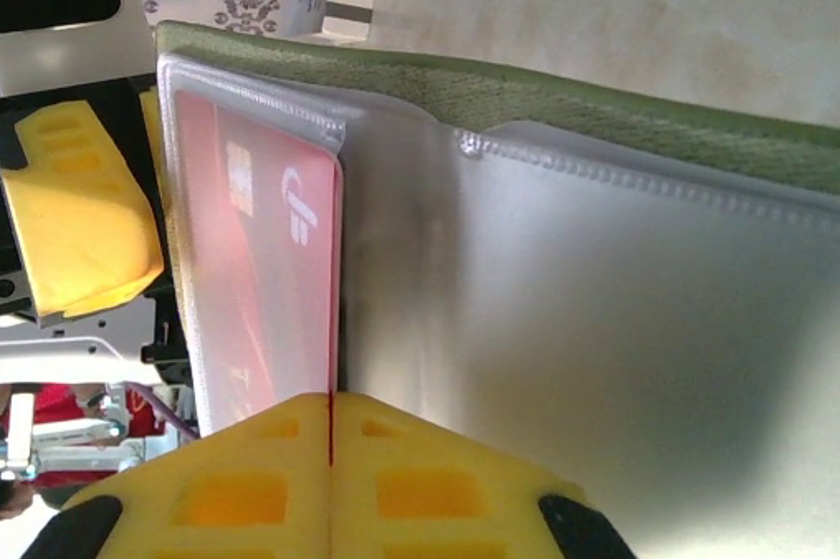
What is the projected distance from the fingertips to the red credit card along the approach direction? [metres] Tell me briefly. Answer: The red credit card is 0.040 metres ahead.
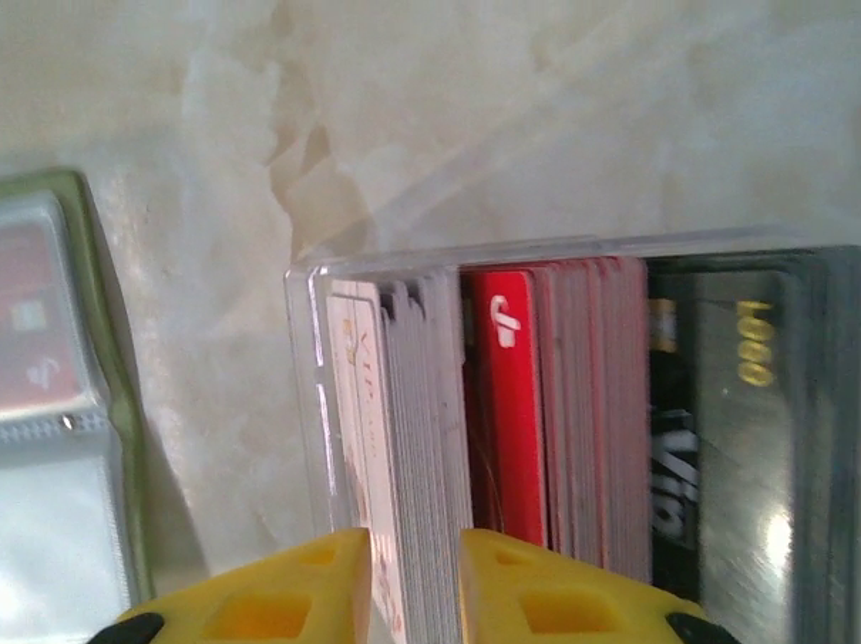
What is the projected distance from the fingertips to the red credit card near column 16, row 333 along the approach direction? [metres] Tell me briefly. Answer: The red credit card near column 16, row 333 is 0.086 metres ahead.
